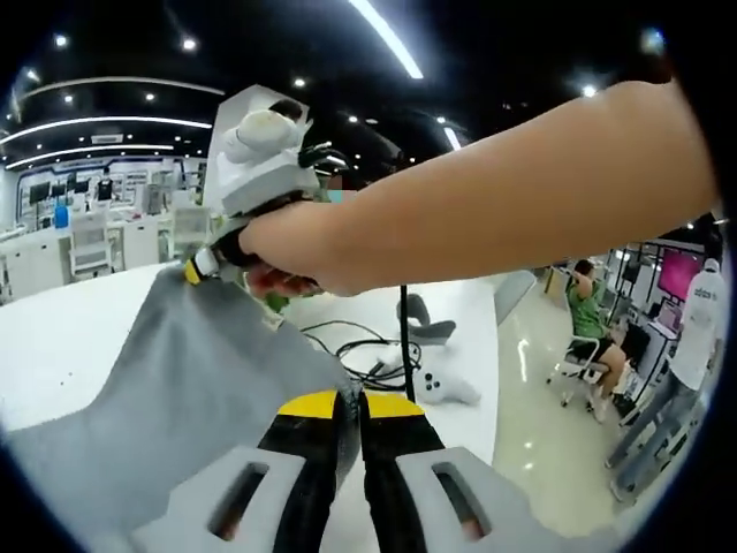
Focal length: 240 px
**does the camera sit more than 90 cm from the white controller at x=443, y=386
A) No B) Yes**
A

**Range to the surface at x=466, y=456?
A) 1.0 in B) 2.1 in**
B

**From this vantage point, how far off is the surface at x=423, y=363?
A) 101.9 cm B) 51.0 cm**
B

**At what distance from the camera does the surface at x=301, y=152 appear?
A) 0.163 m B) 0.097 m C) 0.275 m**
A

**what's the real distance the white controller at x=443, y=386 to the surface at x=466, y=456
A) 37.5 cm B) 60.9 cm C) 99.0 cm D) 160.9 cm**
A

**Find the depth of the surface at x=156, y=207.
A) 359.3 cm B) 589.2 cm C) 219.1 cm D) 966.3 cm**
C

